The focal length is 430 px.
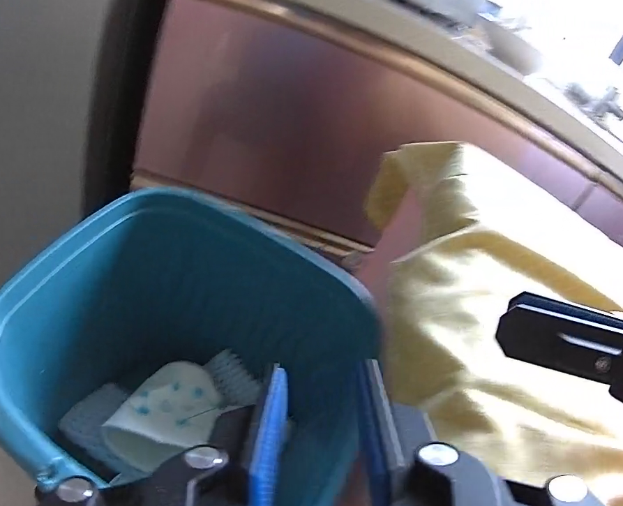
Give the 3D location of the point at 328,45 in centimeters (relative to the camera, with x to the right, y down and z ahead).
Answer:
(2.1, -25.9, 49.2)

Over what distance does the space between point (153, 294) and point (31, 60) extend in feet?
1.209

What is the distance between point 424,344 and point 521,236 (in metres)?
0.129

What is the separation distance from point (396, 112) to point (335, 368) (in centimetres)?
40.1

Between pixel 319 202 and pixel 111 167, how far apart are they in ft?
1.087

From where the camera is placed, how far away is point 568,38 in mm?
926

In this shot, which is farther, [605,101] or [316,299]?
[605,101]

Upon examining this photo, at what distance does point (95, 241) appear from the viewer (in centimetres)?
22.0

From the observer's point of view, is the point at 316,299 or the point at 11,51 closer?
the point at 316,299

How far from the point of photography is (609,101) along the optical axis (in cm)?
97.0

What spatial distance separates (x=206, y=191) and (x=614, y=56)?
4.183 ft

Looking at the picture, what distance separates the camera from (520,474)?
132 millimetres

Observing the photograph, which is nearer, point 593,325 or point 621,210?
point 593,325

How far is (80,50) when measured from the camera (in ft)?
1.309

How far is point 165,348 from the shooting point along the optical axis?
29.7 centimetres

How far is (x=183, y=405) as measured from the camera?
280 millimetres

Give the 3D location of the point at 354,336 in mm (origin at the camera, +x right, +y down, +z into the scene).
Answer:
(26, 50, 253)

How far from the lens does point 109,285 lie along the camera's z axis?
0.250 m

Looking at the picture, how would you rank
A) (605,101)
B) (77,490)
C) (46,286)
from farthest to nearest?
(605,101)
(46,286)
(77,490)

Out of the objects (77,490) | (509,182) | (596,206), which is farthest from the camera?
(596,206)

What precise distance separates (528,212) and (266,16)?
37.6cm

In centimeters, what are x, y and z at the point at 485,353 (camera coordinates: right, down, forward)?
(8.1, 4.7, 18.6)

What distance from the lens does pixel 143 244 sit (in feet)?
0.831
